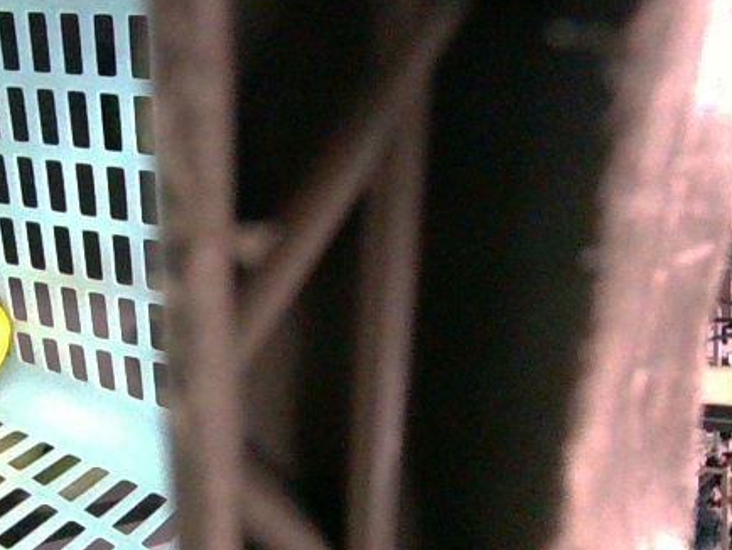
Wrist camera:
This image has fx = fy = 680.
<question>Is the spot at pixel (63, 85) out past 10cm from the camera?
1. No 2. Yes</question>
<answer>2. Yes</answer>
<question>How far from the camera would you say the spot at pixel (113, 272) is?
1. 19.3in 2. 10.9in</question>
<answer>2. 10.9in</answer>
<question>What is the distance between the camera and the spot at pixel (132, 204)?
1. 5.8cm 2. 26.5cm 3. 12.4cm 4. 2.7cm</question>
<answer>2. 26.5cm</answer>
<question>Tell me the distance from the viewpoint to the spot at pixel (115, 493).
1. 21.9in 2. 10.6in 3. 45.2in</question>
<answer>2. 10.6in</answer>
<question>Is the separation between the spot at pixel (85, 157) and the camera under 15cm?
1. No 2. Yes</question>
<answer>1. No</answer>
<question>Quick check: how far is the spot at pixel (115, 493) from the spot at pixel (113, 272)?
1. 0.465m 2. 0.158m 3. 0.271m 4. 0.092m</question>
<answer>4. 0.092m</answer>
